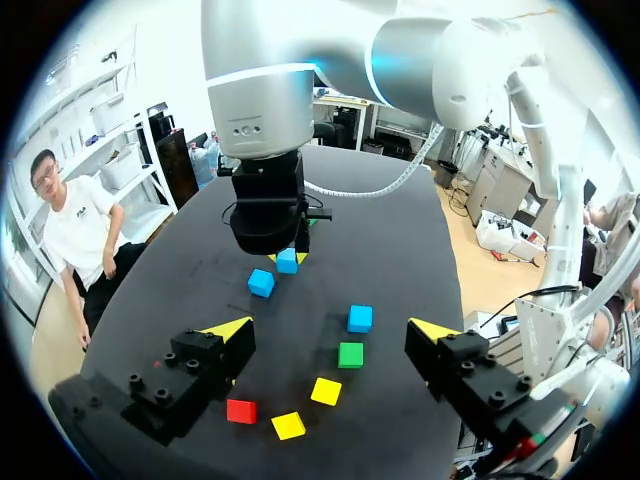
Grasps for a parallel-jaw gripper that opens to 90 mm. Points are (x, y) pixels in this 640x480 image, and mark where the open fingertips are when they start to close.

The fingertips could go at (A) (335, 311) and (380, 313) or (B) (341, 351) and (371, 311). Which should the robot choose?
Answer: A

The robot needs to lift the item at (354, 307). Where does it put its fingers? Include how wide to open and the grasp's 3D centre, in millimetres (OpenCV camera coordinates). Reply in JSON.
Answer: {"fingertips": [[340, 319], [375, 323]], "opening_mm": 52, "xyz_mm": [42, 114, 293]}

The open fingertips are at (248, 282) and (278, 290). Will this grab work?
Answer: Yes

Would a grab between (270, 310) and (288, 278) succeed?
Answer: No

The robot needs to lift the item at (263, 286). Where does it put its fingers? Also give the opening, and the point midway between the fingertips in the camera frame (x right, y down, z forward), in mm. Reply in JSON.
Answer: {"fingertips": [[246, 279], [280, 293]], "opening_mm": 65, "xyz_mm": [-108, 68, 325]}

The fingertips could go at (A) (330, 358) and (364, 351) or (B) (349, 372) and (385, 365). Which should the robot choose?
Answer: A

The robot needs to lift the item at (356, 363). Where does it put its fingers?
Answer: [[329, 357], [367, 357]]

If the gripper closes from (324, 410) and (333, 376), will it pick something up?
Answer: Yes

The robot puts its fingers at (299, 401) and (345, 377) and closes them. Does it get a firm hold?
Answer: Yes

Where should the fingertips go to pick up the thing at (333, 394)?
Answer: [[306, 386], [344, 397]]

